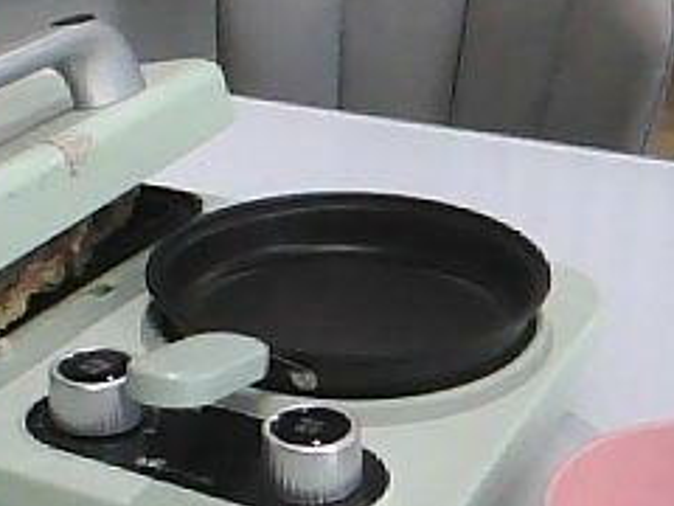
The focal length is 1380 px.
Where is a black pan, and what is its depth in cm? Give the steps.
Position in the image: (380, 296)
Opposite edges: (153, 296), (543, 296)
Span in pixels = 543 - 153 = 390 px
Physical span ≈ 15.4 cm
Distance from the camera = focal length * physical span / span in pixels = 1380 * 15.4 / 390 = 54.5 cm
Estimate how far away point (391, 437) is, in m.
0.476
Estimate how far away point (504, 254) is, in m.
0.586
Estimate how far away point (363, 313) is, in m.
0.574
